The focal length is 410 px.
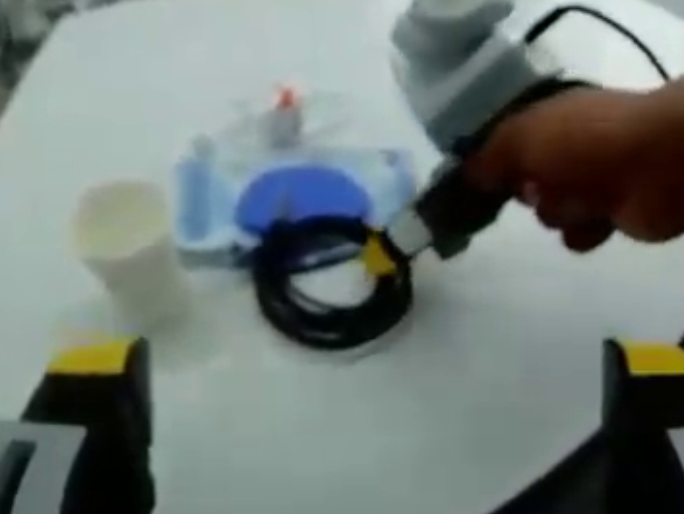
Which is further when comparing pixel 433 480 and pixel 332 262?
pixel 332 262

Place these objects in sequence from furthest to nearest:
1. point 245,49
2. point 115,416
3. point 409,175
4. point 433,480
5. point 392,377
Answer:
point 245,49
point 409,175
point 392,377
point 433,480
point 115,416

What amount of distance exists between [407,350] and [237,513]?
149mm

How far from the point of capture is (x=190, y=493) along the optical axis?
19.7cm

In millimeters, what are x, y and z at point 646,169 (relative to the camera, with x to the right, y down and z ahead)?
(105, -25, 112)

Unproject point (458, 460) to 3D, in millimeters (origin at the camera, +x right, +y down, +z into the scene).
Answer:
(64, 123, 214)

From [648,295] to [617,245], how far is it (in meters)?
0.060

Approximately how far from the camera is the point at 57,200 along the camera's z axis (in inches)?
13.32

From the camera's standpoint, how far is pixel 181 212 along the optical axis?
306 millimetres

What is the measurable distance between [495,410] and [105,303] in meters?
0.279

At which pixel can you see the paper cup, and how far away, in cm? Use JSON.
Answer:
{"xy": [128, 239], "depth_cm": 21.6}

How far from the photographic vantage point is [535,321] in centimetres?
27.4

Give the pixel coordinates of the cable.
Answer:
(322, 286)

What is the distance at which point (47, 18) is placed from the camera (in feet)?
5.136

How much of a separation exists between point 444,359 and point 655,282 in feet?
0.702

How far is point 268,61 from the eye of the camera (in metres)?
0.537

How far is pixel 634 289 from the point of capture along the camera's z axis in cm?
28.6

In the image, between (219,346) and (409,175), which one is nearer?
(219,346)

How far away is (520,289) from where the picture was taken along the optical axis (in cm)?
29.3
